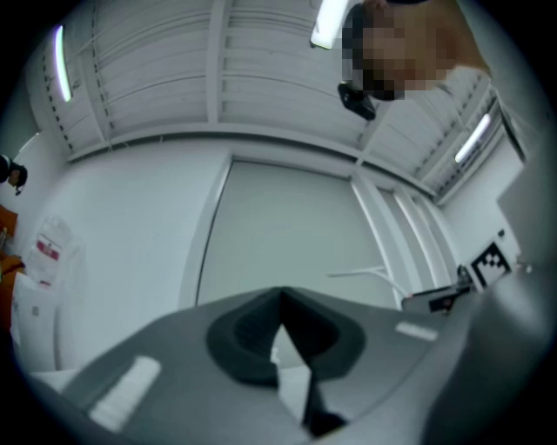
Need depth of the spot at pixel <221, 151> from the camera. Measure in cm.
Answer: 113.0 cm
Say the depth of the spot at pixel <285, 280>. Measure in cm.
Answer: 75.4 cm
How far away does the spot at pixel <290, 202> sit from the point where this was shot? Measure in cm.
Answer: 114.8 cm
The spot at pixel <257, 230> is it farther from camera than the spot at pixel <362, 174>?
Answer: no
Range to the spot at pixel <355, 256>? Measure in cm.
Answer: 95.9 cm
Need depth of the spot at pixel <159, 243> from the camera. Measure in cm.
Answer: 55.3 cm
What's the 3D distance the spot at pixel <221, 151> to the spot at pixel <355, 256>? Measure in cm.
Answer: 154.3 cm
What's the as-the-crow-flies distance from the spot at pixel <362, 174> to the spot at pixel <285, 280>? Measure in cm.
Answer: 167.1 cm
